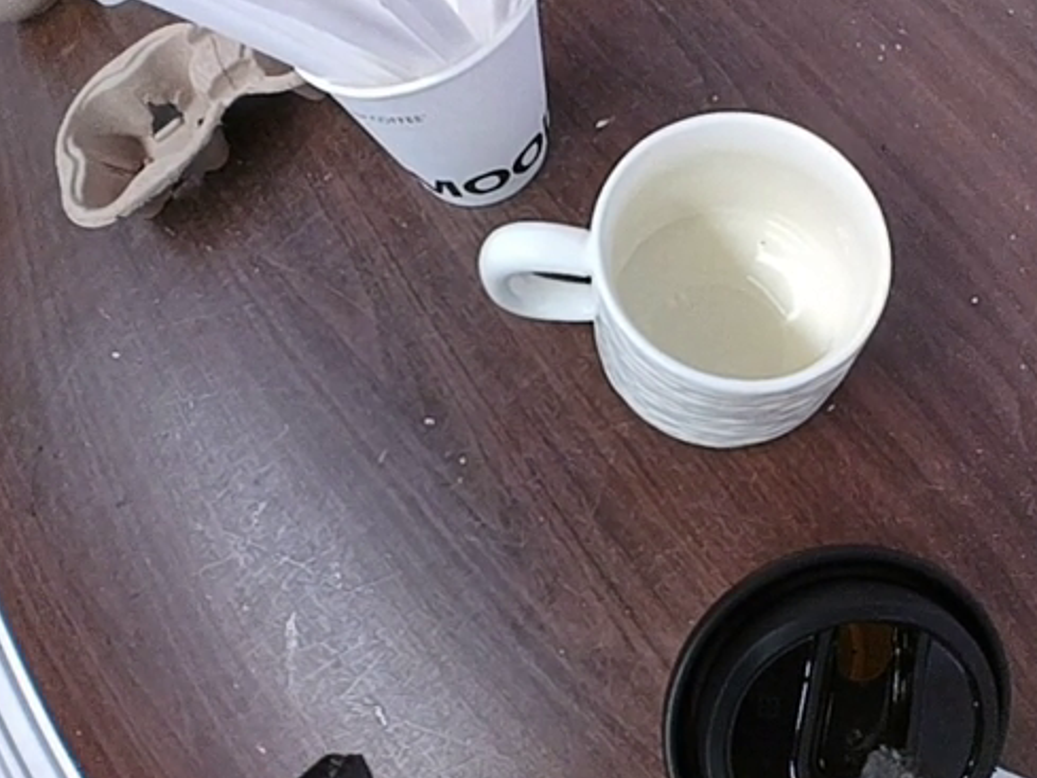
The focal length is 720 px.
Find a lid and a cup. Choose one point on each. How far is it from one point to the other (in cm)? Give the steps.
Lid: pixel (845, 651), depth ≈ 14.8 cm
Cup: pixel (728, 274), depth ≈ 28.2 cm
Gap in the image plane ≈ 11.0 cm
Depth gap = 28.2 - 14.8 = 13.4 cm
Distance = sqrt(gap in the image plane^2 + depth gap^2) = sqrt(11.0^2 + 13.4^2) = 17.3 cm
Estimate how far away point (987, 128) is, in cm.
29.1
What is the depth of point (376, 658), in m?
0.276
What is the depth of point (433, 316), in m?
0.296
